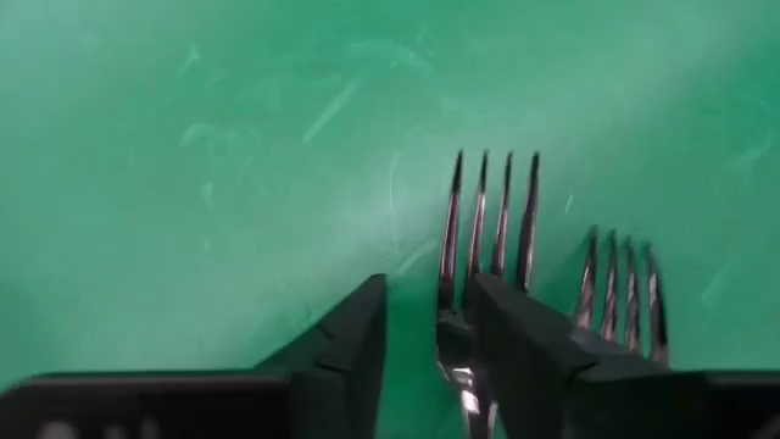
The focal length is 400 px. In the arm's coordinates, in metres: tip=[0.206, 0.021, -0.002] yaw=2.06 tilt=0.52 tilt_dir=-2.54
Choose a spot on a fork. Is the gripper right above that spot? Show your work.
Fork: pixel (464, 373)
Going straight down, the gripper lands at: (430, 292)
Error right in the picture ≈ 0.009 m
Error up in the picture ≈ -0.022 m
Picture right, in the arm's axes = (cos(yaw), sin(yaw)) = (cos(2.06), sin(2.06)) = (-0.470, 0.883)
Picture up, in the arm's axes = (-sin(yaw), cos(yaw)) = (-0.883, -0.470)
Move = error right × picture right + error up × picture up = 0.009 × (-0.470, 0.883) + (-0.022) × (-0.883, -0.470) = (0.015, 0.018) m
New position = tip + move = (0.206, 0.021) + (0.015, 0.018) = (0.221, 0.039) m
Length of the move = √(0.015² + 0.018²) = 0.023 m
Lined up (within 0.02 m)? 0.023 ≥ 0.02, so no
